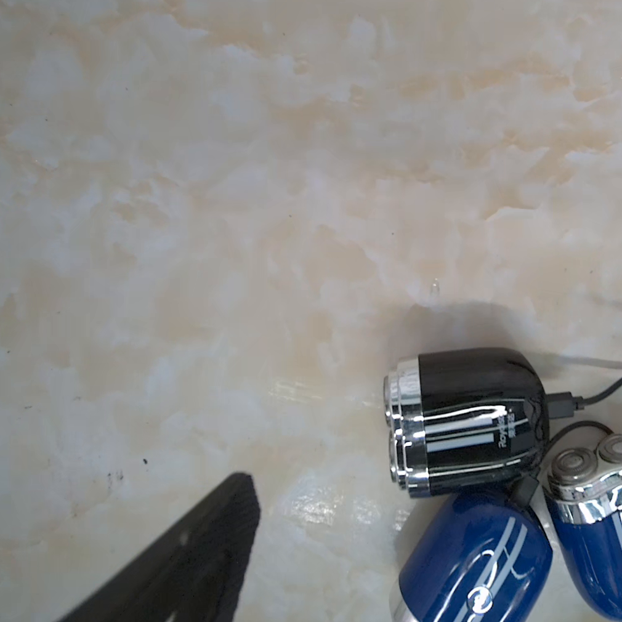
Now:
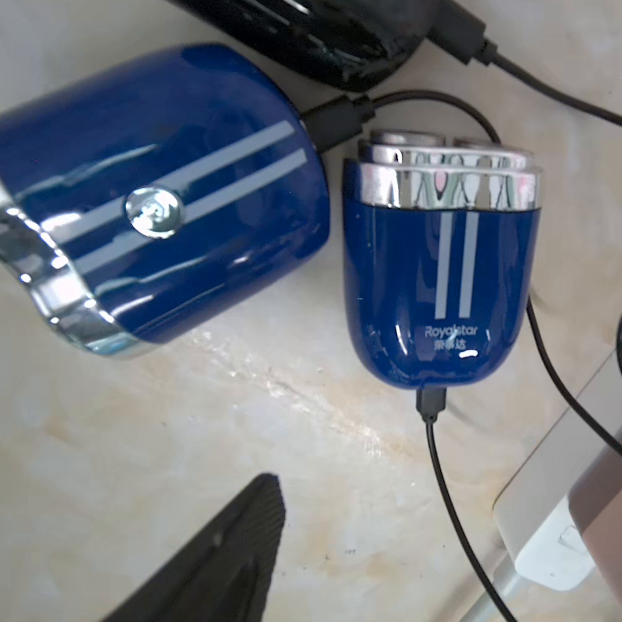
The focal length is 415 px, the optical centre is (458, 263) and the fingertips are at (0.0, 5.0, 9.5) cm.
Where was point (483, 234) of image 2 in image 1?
out of view
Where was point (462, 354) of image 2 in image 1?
out of view
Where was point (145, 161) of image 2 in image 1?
[465, 579]
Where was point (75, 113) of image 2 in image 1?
[428, 569]
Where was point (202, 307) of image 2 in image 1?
out of view
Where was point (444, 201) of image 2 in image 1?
[612, 507]
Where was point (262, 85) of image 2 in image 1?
[492, 504]
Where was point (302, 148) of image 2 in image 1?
[523, 523]
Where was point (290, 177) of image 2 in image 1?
[526, 542]
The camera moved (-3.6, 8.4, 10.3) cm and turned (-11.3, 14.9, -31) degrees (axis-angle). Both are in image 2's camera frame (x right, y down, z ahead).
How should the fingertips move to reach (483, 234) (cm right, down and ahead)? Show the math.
Same point in image 1: out of view, so can't triangulate
Depth by eye ≈ 10.5 cm
Right of the camera = (x - centre x) · depth / focal length = (483 - 458) · 10.5 / 415 = 0.6 cm
Down from the camera = (y - centre y) · depth / focal length = (234 - 263) · 10.5 / 415 = -0.7 cm
Offset = (right, down, depth) - fingertips = (0.6, -0.7, 10.5) - (0.0, 5.0, 9.5) = (0.6, -5.7, 1.0) cm
Between the fingers? no
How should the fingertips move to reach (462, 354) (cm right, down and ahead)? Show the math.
Same point in image 1: out of view, so can't triangulate
Depth by eye ≈ 11.3 cm
Right of the camera ≈ 0.1 cm
Down from the camera ≈ 2.3 cm
Offset = (right, down, depth) - fingertips = (0.1, 2.3, 11.3) - (0.0, 5.0, 9.5) = (0.1, -2.7, 1.8) cm
Between the fingers? no
